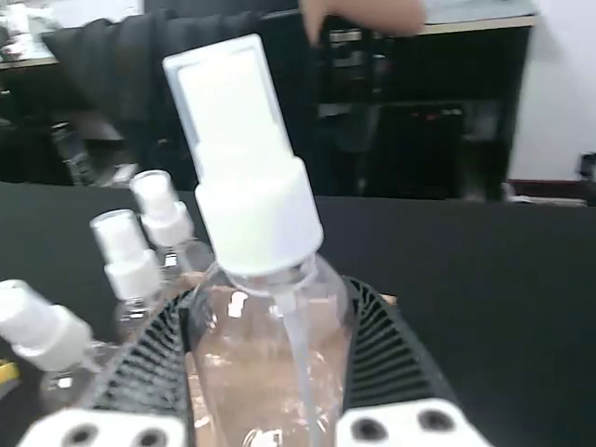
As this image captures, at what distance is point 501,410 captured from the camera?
231mm

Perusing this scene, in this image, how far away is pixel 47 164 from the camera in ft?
4.917

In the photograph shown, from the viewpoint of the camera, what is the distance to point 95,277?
1.240ft

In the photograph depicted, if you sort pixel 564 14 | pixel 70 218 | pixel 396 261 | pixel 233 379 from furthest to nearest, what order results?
pixel 564 14 → pixel 70 218 → pixel 396 261 → pixel 233 379

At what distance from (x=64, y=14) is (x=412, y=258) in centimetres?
187.5

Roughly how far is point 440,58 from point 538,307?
44.86 inches

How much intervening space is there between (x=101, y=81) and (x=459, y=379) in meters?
0.600

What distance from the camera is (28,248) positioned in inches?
17.08

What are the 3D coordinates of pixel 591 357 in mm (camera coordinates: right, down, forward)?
(175, 81, 247)

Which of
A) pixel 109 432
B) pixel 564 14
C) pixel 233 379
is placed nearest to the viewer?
pixel 109 432

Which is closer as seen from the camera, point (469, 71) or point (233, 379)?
point (233, 379)

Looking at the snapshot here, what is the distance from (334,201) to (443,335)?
0.581 ft

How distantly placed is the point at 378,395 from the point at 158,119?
604 mm

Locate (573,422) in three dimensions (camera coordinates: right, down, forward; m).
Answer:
(0.147, 0.107, 0.219)

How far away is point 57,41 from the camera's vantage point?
0.610 metres

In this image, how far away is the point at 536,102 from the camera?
142.8cm

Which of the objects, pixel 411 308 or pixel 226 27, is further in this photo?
pixel 226 27

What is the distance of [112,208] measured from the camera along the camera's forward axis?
47.1cm

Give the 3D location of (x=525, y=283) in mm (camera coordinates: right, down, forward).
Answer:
(163, 46, 298)

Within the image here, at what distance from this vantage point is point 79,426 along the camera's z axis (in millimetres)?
75

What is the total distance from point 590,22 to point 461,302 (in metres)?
1.368

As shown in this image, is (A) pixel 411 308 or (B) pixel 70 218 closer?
(A) pixel 411 308

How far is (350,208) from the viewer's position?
402 millimetres
